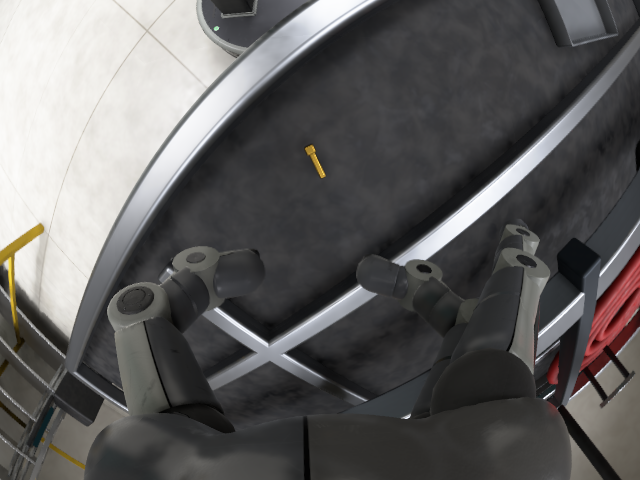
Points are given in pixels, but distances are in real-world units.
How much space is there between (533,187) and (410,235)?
30.9 cm

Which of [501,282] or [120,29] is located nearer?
[501,282]

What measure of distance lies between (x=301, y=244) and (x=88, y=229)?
1.868m

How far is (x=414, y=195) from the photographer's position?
0.408 meters

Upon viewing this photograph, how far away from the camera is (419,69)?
0.314 m

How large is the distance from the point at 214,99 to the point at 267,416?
90.7 cm

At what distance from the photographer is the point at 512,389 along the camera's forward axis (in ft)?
0.111

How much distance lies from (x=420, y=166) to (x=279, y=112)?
233mm

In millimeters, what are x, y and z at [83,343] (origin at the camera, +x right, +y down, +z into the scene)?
(-665, 291, 476)

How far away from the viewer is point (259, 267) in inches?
5.21

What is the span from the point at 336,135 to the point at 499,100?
11.83 inches

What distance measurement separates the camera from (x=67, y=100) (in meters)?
0.930

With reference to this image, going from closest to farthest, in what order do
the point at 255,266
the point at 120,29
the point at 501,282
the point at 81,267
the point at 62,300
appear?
the point at 501,282 → the point at 255,266 → the point at 120,29 → the point at 81,267 → the point at 62,300

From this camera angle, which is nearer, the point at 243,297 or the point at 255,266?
the point at 255,266

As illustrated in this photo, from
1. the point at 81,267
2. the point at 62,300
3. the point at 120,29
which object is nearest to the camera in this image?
the point at 120,29

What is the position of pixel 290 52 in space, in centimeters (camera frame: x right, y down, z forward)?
(-3.4, -21.7, 24.6)

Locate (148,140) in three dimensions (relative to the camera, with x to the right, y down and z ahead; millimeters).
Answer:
(-942, -547, 1145)

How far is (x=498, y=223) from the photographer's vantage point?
439 millimetres

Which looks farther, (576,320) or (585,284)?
(576,320)

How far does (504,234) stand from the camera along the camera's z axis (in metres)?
0.112

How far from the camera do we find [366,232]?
43.5 centimetres

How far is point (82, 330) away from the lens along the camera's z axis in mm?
448

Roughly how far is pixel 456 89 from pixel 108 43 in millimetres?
1763
